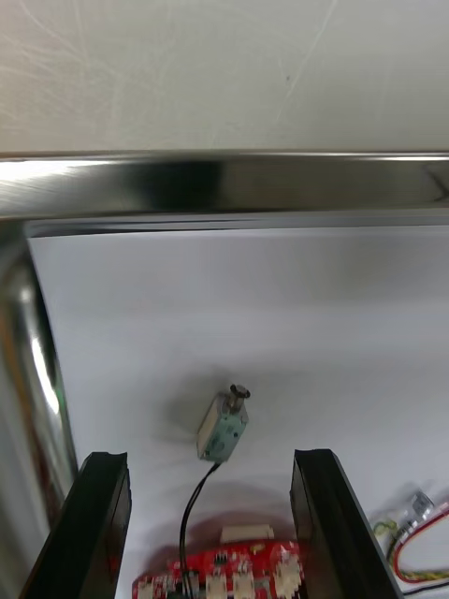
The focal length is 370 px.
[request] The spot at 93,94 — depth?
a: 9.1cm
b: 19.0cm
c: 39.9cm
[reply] a
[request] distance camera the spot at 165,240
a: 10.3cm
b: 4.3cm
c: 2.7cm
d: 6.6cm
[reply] a
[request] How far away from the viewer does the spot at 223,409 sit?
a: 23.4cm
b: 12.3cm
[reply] b
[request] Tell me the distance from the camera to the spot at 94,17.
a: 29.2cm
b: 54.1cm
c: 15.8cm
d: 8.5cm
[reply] d
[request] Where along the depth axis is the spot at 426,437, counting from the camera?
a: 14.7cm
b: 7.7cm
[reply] a
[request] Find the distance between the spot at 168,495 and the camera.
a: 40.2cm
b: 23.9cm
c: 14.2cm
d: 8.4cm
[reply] c
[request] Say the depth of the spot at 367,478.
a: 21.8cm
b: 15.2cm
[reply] b
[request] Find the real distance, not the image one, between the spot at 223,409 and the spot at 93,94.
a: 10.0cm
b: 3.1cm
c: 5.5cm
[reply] a
